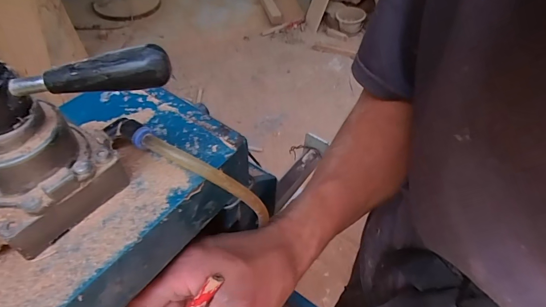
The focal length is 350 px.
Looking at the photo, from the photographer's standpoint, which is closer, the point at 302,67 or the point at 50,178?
the point at 50,178

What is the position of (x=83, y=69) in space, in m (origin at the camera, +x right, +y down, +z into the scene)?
(-0.076, -0.034, 0.139)

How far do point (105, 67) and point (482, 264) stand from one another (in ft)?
0.817

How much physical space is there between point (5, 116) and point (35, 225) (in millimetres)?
53

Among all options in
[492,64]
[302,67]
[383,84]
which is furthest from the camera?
[302,67]

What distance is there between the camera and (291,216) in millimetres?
281

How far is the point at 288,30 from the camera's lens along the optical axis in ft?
7.259

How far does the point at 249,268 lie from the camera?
234mm

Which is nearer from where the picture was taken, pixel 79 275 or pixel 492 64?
pixel 79 275

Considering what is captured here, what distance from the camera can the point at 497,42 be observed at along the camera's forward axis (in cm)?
19.8

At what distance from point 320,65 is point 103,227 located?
1981 millimetres

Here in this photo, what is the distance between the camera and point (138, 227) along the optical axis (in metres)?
0.187

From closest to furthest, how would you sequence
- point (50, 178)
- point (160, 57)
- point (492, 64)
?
1. point (160, 57)
2. point (50, 178)
3. point (492, 64)

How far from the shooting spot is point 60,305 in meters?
0.159

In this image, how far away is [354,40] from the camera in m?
2.113

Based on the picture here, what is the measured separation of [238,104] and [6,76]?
1.705 metres

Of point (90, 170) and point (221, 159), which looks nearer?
point (90, 170)

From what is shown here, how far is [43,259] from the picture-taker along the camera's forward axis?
0.564 feet

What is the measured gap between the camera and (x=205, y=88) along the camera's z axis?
1964 mm

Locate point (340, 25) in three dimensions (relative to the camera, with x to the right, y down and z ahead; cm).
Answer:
(41.2, -78.9, 213.3)

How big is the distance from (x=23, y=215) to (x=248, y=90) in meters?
1.757

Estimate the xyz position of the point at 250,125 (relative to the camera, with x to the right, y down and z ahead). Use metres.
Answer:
(-0.117, -0.146, 1.802)

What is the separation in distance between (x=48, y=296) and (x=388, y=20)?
0.306m
